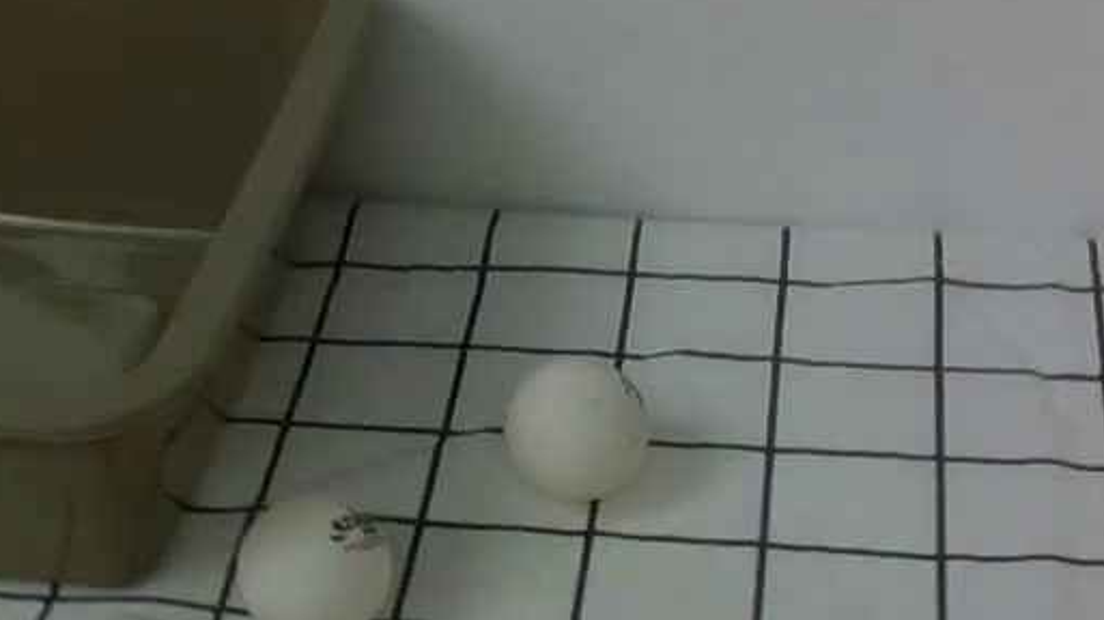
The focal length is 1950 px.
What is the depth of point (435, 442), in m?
0.571
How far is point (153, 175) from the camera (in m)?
0.641
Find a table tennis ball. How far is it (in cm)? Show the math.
Location: (579, 431)
Endpoints: (506, 429), (648, 429)
Apparent span = 648 − 506 = 142 px
Physical span ≈ 3.9 cm
Distance from the camera = focal length × physical span ÷ apparent span = 1950 × 3.9 ÷ 142 = 53.6 cm
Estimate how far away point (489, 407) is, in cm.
57.9
